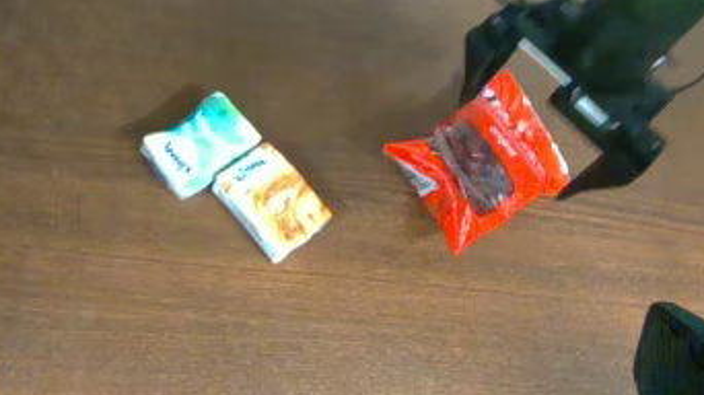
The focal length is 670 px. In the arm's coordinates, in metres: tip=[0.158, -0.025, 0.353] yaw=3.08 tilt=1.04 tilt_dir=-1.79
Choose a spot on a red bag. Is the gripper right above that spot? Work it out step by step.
Red bag: pixel (484, 167)
Where the gripper would land: below the image
Error right in the image ≈ 0.207 m
Error up in the image ≈ 0.200 m
Image right, in the arm's axes = (cos(yaw), sin(yaw)) = (cos(3.08), sin(3.08)) = (-0.998, 0.062)
Image up, in the arm's axes = (-sin(yaw), cos(yaw)) = (-0.062, -0.998)
Move = error right * image right + error up * image up = 0.207 * (-0.998, 0.062) + 0.200 * (-0.062, -0.998) = (-0.219, -0.187) m
New position = tip + move = (0.158, -0.025) + (-0.219, -0.187) = (-0.061, -0.212) m
Distance to move = sqrt((-0.219)^2 + (-0.187)^2) = 0.288 m
Lined up (within 0.02 m)? 0.288 >= 0.02, so no
